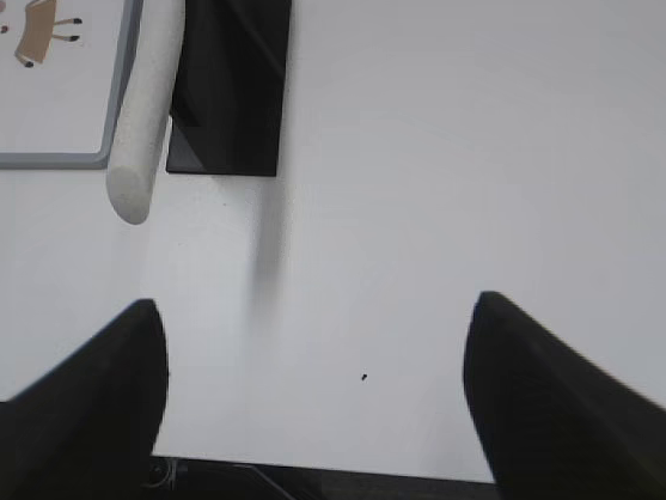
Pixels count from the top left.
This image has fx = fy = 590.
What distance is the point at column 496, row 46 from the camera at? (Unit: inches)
Roughly 16.8 in
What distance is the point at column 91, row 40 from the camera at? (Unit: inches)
Roughly 17.3 in
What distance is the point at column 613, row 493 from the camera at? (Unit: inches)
Roughly 2.7 in
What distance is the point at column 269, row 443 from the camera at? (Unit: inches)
Roughly 14.3 in
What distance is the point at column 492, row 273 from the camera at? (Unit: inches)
Roughly 15.1 in
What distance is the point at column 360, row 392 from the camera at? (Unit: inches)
Roughly 14.5 in
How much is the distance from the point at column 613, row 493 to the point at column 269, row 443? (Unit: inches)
Roughly 12.5 in
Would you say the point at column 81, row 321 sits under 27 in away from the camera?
Yes
